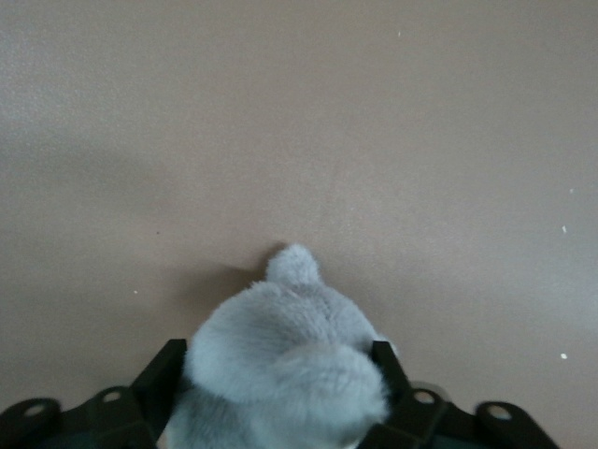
> Along the viewing direction, how far away is pixel (326, 37) in inches?
6.8 inches.
> Along the viewing direction, how far away is the grey plush toy located at (285, 359) in inches?
4.7 inches.
> Along the viewing direction, how far away is pixel (248, 225) in inches?
6.7 inches.
> Along the viewing direction, how far away is pixel (153, 404) in inches?
4.7 inches.
> Along the viewing direction, how far away is pixel (526, 436) in inches?
3.6 inches.
> Along the viewing direction, how far away is pixel (39, 146) in inches?
5.7 inches.
> Give the 3D distance separating the grey plush toy located at (285, 359) and pixel (326, 37). Report lengths in inches.
5.7 inches.
